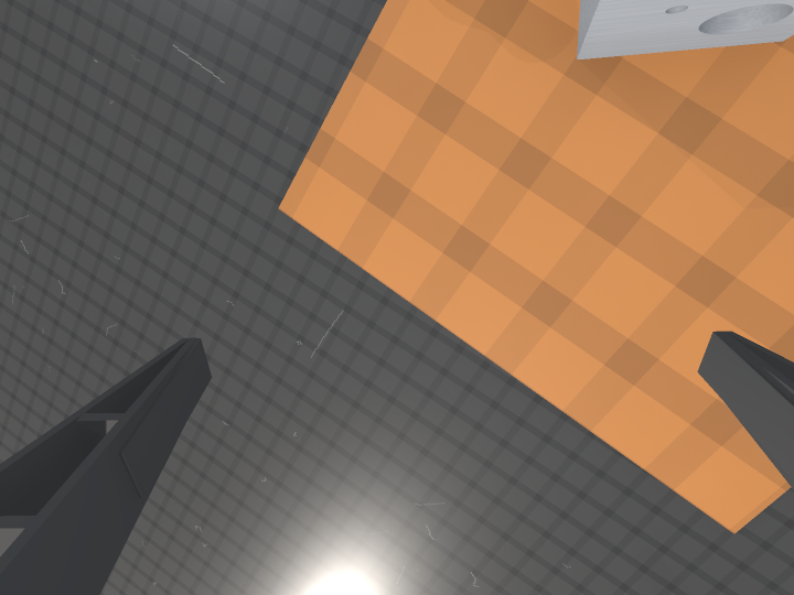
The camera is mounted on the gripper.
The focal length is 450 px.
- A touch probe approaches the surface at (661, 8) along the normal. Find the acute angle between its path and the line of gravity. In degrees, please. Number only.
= 90
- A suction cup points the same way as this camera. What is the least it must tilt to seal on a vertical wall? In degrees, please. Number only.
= 71
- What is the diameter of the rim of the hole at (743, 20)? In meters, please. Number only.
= 0.025
